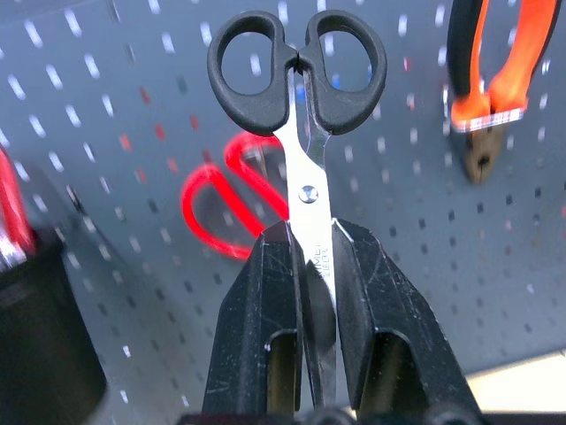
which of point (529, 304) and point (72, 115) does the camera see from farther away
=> Point (529, 304)
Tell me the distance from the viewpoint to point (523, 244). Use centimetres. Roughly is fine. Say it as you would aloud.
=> Twenty-eight centimetres
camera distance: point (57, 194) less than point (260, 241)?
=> No
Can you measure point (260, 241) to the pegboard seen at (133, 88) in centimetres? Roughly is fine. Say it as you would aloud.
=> Seventeen centimetres
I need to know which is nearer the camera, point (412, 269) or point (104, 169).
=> Point (104, 169)
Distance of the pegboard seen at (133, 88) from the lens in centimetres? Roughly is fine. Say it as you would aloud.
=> Twenty-one centimetres
